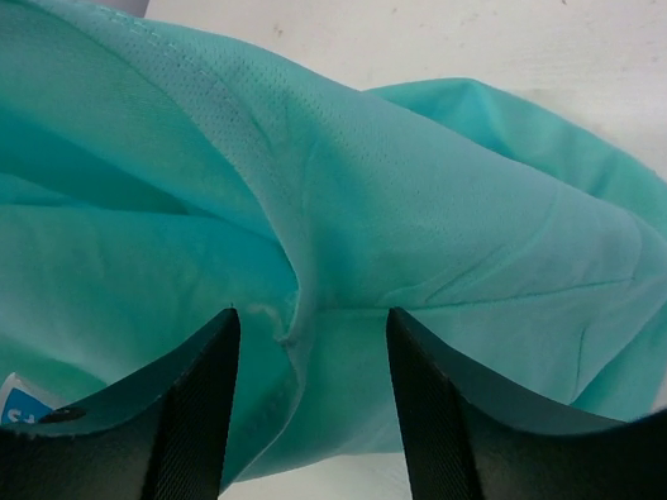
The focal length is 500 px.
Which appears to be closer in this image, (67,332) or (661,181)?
(67,332)

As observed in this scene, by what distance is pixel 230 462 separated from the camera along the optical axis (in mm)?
142

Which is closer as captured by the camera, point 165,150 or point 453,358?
point 453,358

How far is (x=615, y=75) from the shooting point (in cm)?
28.6

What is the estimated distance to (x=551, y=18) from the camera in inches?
12.51

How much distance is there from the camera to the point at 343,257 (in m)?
0.16

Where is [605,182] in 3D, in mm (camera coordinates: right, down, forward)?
(144, -35, 266)

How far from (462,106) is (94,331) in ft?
0.85

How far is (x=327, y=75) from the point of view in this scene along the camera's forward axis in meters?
0.43

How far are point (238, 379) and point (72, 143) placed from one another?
0.281 feet

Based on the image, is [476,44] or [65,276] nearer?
[65,276]

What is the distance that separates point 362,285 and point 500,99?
8.15 inches

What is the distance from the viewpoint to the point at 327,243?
154 mm

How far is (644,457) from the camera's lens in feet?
0.14

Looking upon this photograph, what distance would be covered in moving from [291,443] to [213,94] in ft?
0.35

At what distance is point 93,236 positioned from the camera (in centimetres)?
14.7

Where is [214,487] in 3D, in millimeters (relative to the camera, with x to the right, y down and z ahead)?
(-29, 58, 119)
